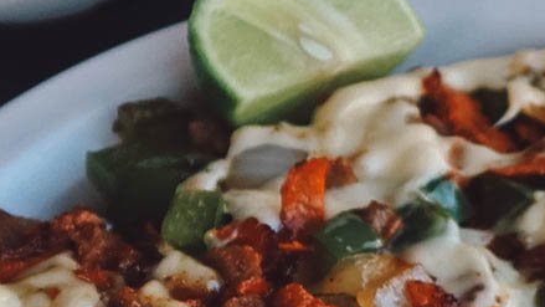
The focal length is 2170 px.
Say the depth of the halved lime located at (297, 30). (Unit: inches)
17.3in.
